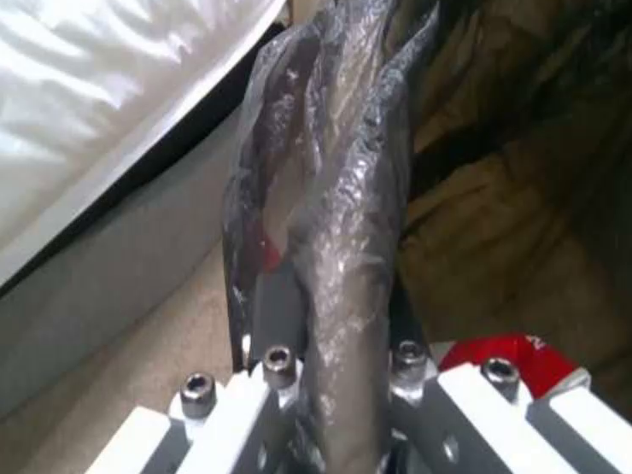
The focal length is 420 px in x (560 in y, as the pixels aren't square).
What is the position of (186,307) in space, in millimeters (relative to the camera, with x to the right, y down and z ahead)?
(-251, 101, 787)

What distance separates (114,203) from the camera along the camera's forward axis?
0.65 metres

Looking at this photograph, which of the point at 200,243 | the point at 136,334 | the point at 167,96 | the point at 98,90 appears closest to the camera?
the point at 98,90

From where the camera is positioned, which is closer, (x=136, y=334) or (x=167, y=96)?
(x=167, y=96)

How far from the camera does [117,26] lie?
530mm

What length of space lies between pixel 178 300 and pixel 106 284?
0.16 meters

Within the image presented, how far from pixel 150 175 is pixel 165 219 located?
0.216 feet

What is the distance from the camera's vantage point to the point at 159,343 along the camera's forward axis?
0.72 m

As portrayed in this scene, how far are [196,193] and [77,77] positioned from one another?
0.35m

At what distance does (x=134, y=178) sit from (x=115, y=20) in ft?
0.68

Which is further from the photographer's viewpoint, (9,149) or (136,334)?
(136,334)

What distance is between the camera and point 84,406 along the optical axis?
0.61m

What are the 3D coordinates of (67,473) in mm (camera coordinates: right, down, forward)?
(-341, 244, 540)

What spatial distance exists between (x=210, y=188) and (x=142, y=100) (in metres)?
0.29

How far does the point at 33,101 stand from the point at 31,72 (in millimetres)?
23

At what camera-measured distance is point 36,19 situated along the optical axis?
1.427 feet

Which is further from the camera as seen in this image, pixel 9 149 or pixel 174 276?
pixel 174 276

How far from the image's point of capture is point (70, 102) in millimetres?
466

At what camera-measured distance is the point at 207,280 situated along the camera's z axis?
84.2cm

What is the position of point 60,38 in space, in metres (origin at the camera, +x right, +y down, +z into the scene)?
(-0.295, -0.172, 0.456)

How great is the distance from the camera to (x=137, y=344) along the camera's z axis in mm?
710

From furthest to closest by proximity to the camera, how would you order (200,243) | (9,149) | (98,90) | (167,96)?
(200,243)
(167,96)
(98,90)
(9,149)

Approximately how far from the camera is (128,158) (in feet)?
1.88
